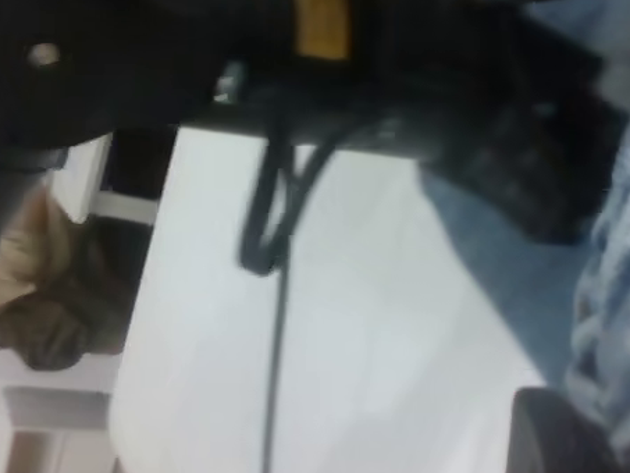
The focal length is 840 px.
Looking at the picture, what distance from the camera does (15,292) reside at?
5.471 ft

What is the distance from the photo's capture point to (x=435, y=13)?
0.910 feet

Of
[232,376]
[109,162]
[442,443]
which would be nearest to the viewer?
[442,443]

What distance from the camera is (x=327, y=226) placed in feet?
1.725

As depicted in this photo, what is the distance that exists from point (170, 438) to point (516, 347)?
0.419m

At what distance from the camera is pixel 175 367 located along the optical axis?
2.366 feet

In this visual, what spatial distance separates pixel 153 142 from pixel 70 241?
26.1cm

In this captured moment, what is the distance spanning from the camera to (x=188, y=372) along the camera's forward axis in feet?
2.278

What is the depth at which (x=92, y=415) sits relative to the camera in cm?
297.7

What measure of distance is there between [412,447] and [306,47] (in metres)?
0.233

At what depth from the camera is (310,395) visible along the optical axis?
0.516 metres

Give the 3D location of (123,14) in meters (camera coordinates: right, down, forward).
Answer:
(-0.053, -0.062, 0.233)

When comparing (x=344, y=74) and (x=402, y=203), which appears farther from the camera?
(x=402, y=203)

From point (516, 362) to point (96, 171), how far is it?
1312 millimetres

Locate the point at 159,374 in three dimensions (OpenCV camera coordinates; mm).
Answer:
(-140, 124, 757)

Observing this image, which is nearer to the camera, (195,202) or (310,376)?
(310,376)

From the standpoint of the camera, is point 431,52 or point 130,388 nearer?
point 431,52

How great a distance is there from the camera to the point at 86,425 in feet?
9.572

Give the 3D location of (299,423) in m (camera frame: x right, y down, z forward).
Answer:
(-0.010, 0.115, 0.524)

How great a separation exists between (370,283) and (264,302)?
0.133 m

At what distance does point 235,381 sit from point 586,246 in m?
0.352

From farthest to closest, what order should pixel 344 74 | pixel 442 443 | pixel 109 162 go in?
pixel 109 162 → pixel 442 443 → pixel 344 74

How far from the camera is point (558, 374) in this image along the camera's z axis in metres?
0.323
